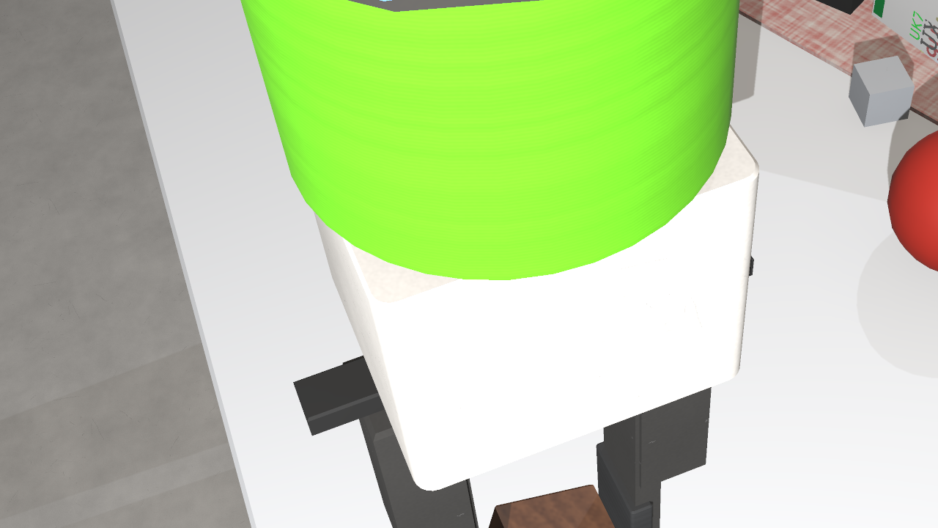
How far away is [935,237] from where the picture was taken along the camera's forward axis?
0.534 m

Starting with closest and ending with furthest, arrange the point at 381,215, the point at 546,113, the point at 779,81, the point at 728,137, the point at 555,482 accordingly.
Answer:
1. the point at 546,113
2. the point at 381,215
3. the point at 728,137
4. the point at 555,482
5. the point at 779,81

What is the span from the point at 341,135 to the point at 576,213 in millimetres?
35

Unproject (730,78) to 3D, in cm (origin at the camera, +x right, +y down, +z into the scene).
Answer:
(3.9, -2.8, 20.4)

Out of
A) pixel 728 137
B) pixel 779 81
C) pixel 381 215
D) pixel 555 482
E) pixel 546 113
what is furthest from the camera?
pixel 779 81

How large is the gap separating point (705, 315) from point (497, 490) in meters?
0.297

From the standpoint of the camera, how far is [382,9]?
0.541 ft

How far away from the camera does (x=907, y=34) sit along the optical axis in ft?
2.127

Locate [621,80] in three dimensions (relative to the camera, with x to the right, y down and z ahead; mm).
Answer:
(20, -24, 177)

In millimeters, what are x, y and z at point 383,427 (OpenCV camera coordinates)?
(-17, 32, 266)

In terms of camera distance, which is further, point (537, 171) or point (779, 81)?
point (779, 81)

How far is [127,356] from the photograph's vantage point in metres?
1.491

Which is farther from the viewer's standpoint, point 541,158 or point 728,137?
point 728,137

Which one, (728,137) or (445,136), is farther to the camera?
(728,137)

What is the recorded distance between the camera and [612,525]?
0.351 metres

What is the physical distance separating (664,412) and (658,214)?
10.2cm

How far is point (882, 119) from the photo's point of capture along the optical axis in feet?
2.028

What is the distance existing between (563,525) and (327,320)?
25.4cm

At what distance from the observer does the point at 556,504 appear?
35.2cm

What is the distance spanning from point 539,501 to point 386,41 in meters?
0.205

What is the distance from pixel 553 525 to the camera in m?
0.348

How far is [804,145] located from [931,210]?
0.097 metres

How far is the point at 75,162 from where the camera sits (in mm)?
1690
